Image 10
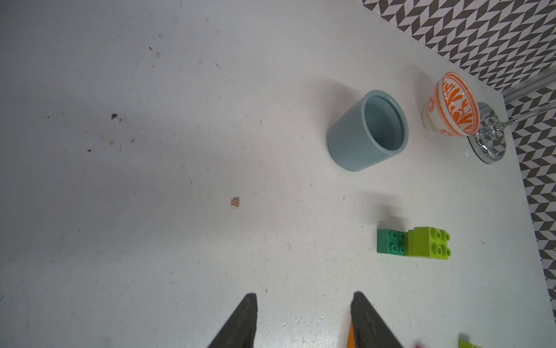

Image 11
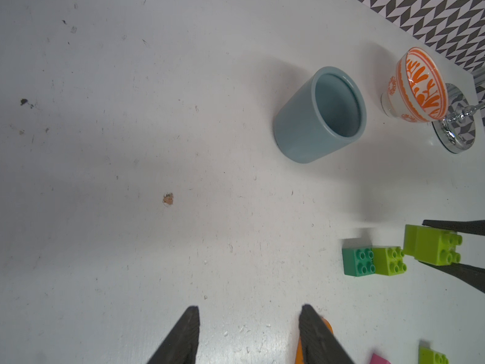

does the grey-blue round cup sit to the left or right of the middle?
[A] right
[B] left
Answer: A
